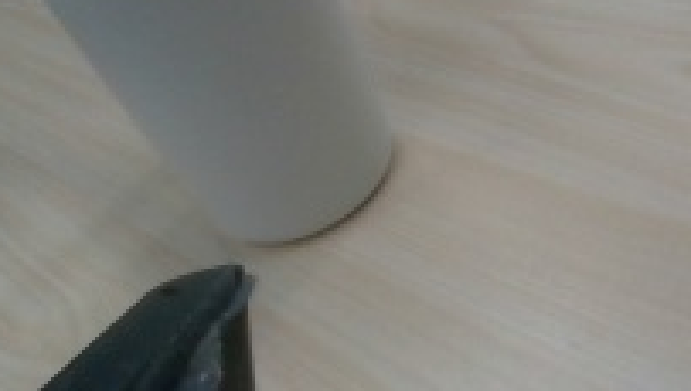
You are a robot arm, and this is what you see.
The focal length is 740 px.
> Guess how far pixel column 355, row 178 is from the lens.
It's roughly 23.6 centimeters from the lens.
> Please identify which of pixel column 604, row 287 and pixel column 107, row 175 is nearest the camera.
That's pixel column 604, row 287.
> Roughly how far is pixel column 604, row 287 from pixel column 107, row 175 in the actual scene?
About 21.6 centimeters apart.
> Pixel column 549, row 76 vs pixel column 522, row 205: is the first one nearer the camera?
No
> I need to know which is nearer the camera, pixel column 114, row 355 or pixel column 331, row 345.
The closer one is pixel column 114, row 355.
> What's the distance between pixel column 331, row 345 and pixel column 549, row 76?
About 12.7 centimeters.
